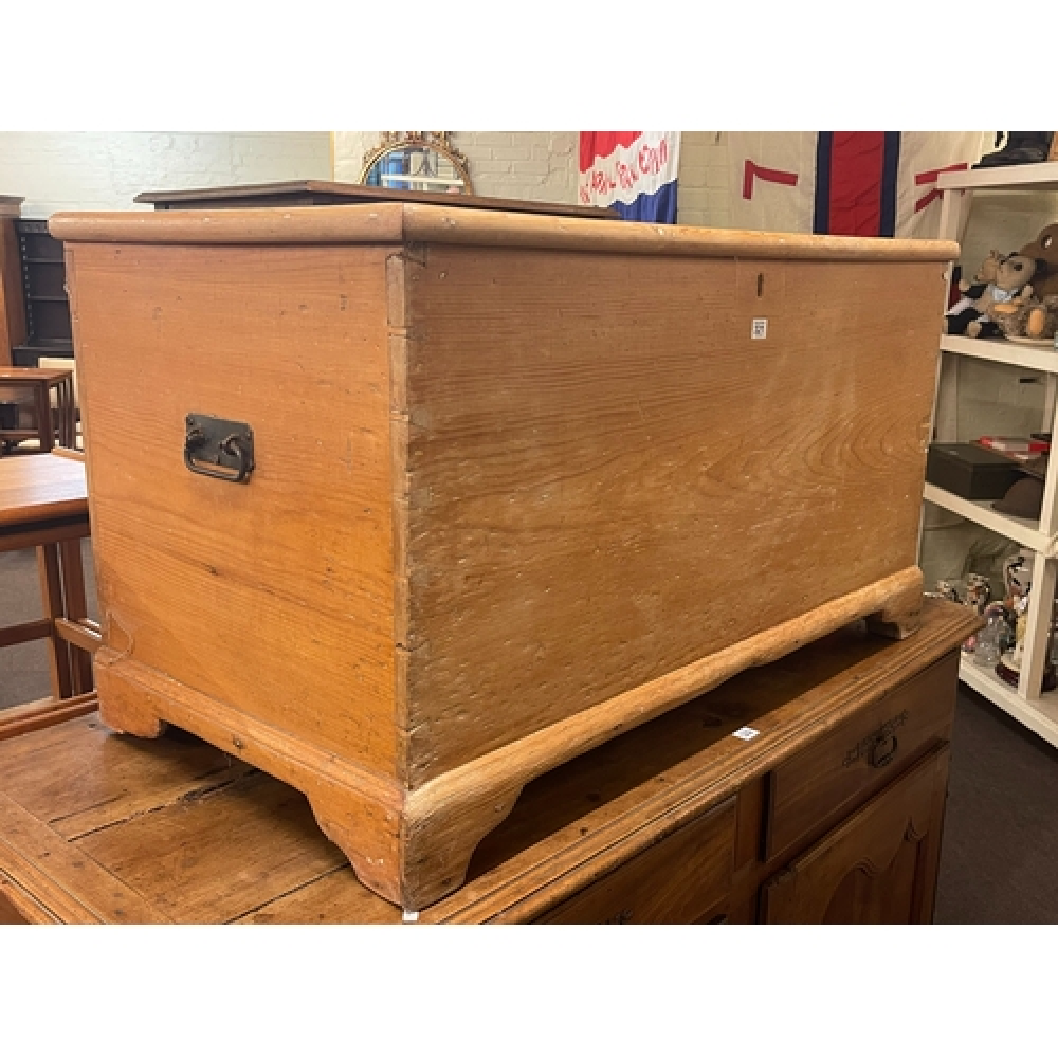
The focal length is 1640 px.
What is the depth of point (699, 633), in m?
2.140
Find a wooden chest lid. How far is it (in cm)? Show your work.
Location: (481, 233)
Edge pixels: (49, 221), (957, 246)
Apparent size = √((957 − 49)² + (246 − 221)²) = 908 px
Physical size ≈ 98.3 cm
Distance = focal length × physical size ÷ apparent size = 1640 × 98.3 ÷ 908 = 177.5 cm
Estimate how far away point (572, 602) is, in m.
1.918
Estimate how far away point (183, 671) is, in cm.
205.6
